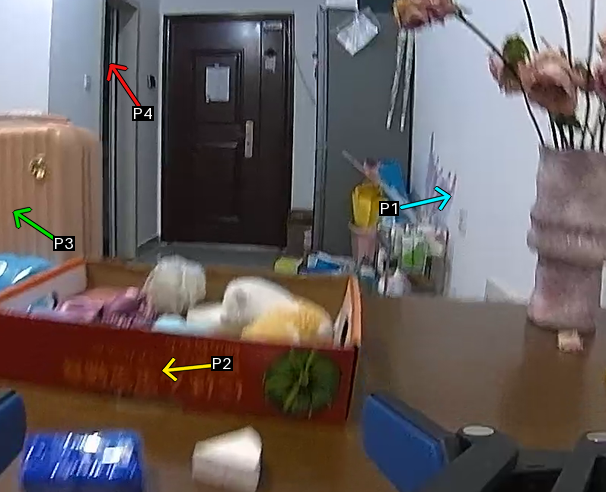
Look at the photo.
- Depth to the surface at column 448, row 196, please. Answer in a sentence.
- Its depth is about 7.6 feet.
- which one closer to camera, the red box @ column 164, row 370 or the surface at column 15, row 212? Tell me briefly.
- Closer: the red box @ column 164, row 370
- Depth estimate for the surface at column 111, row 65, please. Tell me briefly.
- 12.7 feet, roughly.
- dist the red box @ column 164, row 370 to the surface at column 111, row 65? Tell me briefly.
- 12.9 feet
